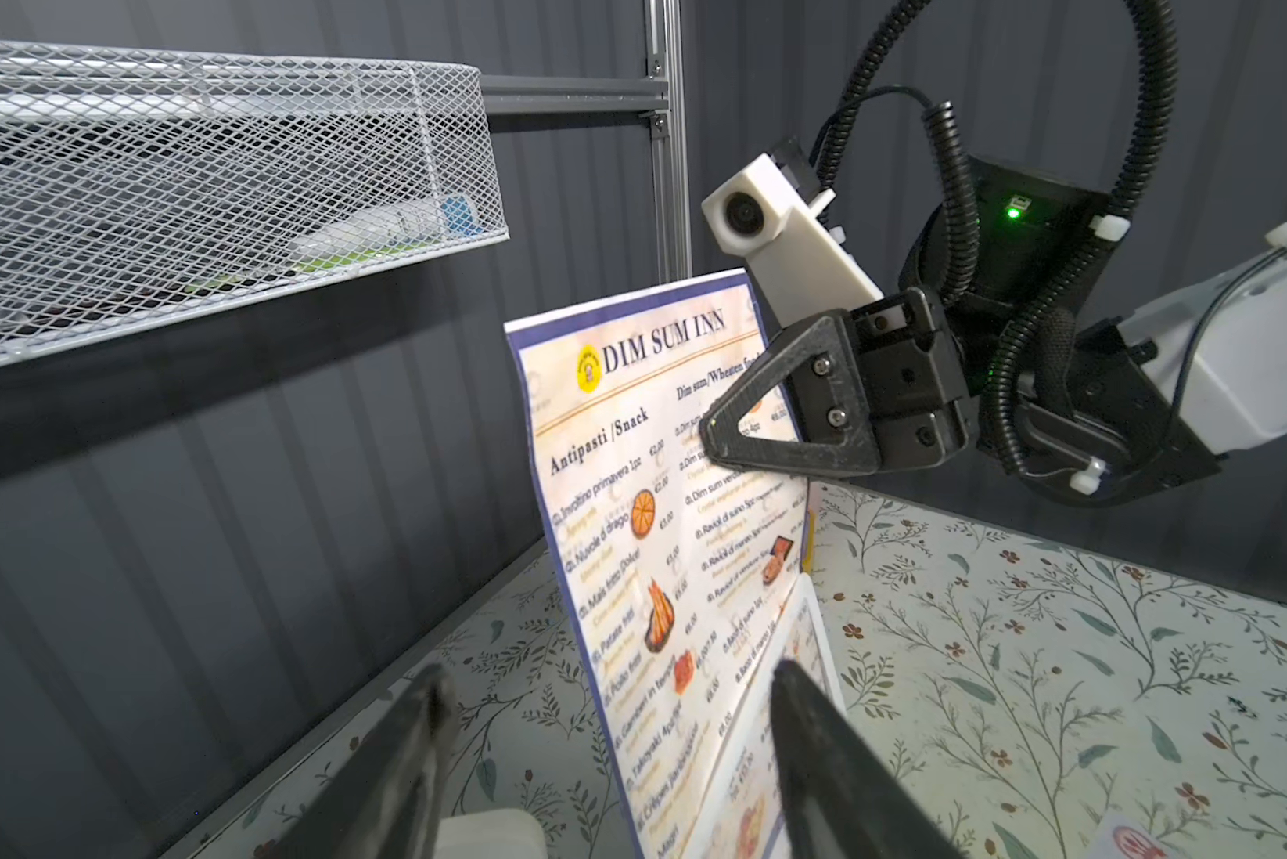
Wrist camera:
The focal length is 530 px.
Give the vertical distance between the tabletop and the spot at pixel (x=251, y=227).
approximately 37.9cm
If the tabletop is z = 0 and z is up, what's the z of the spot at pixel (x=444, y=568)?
approximately 3.2cm
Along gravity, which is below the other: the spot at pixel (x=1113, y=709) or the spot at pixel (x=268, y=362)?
the spot at pixel (x=1113, y=709)
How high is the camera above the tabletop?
approximately 39.6cm
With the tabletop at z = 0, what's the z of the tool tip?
approximately 31.2cm
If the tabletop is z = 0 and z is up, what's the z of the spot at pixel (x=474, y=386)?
approximately 19.7cm
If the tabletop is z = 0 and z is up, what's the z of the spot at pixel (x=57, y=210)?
approximately 39.8cm
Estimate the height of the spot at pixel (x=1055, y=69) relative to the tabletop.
approximately 41.2cm
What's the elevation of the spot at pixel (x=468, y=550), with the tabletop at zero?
approximately 3.3cm
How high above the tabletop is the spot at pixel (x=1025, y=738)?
approximately 0.0cm
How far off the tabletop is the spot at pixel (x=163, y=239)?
approximately 38.1cm
